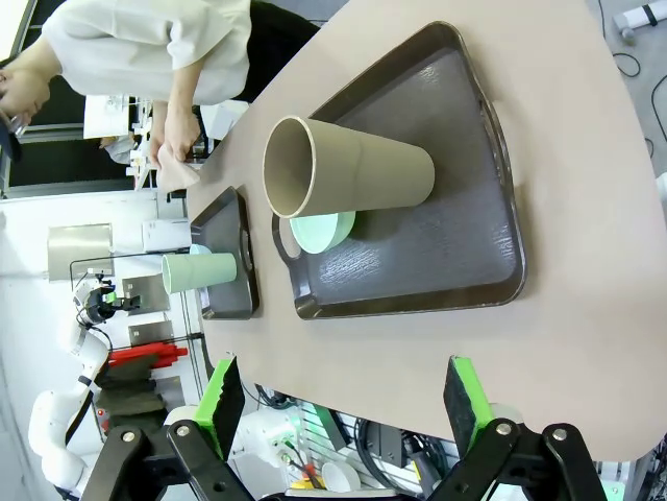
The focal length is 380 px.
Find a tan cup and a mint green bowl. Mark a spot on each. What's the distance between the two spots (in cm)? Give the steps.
Tan cup: at (350, 180), depth ≈ 30.0 cm
Mint green bowl: at (322, 230), depth ≈ 46.2 cm
Difference in the image plane ≈ 4.1 cm
Depth difference = 46.2 − 30.0 = 16.2 cm
Straight-line distance = √(difference in the image plane² + depth difference²) = √(4.1² + 16.2²) = 16.7 cm
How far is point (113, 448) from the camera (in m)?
0.08
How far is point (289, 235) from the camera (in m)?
0.61
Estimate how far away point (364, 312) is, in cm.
46.4
